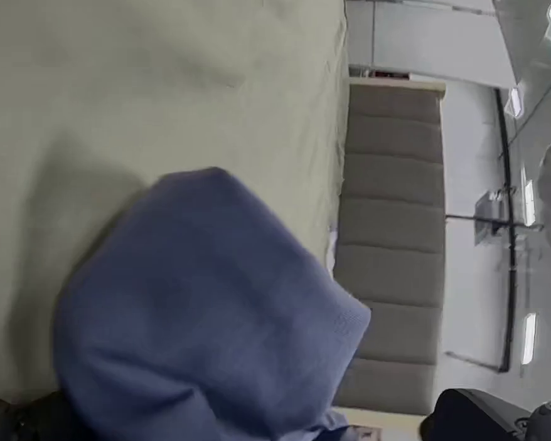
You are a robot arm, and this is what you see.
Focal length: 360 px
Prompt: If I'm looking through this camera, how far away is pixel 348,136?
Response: about 114.4 cm

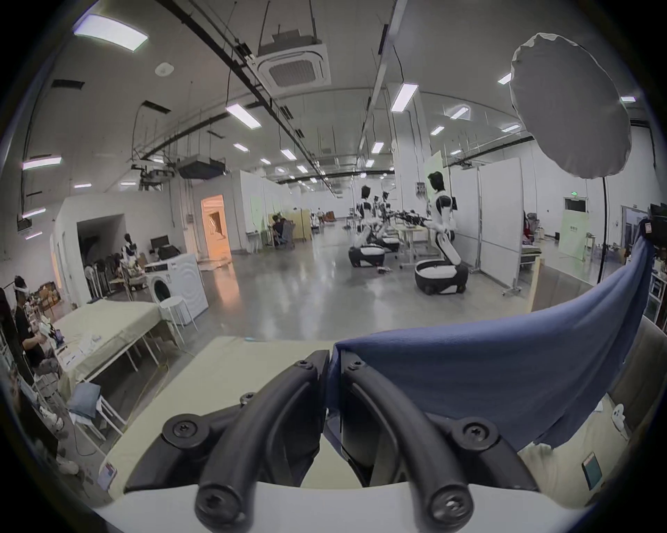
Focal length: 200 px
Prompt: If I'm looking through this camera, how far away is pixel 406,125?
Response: about 461.4 cm

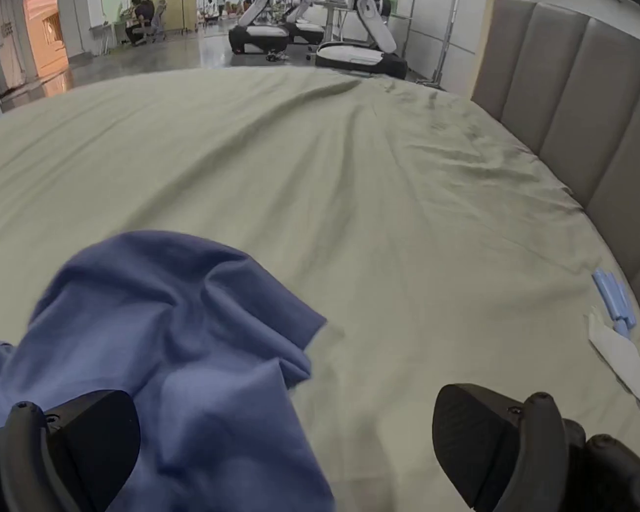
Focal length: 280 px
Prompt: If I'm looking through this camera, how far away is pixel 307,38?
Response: about 340.6 cm

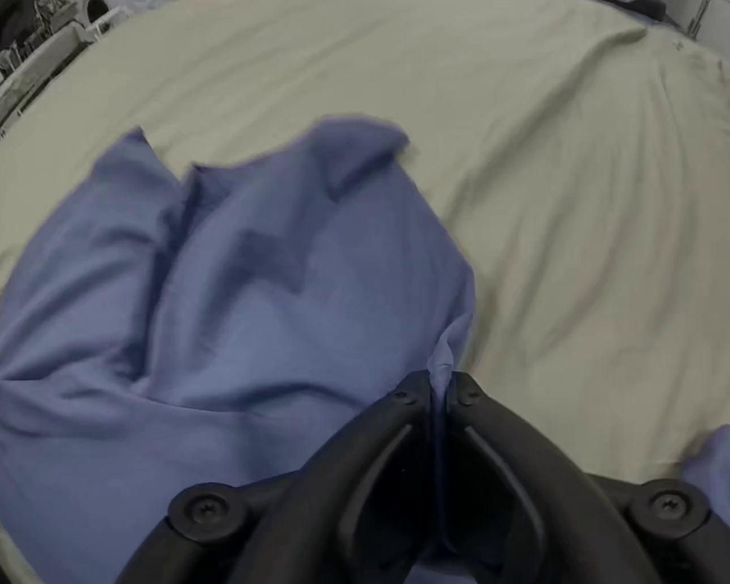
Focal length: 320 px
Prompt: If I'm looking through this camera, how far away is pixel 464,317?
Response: about 13.4 cm

